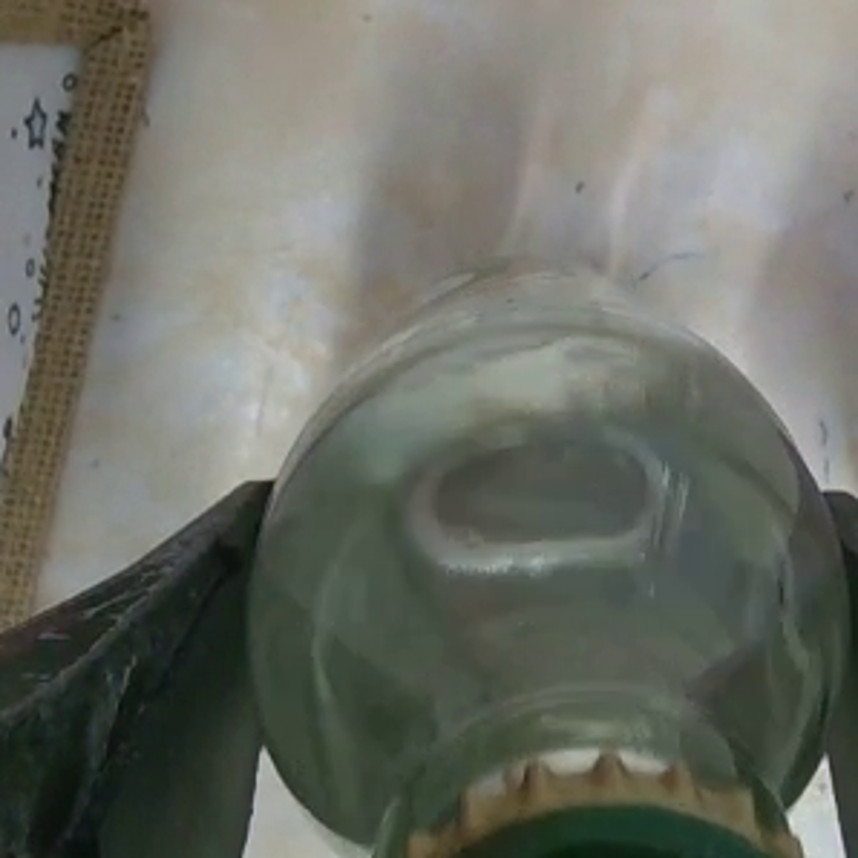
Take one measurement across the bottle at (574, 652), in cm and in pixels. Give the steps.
Actual size ~ 5.9 cm
Edge pixels: (251, 652), (845, 652)
Size in the image = 845 - 251 = 594 px
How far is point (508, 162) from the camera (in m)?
0.218
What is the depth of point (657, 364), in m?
0.117
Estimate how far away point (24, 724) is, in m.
0.074
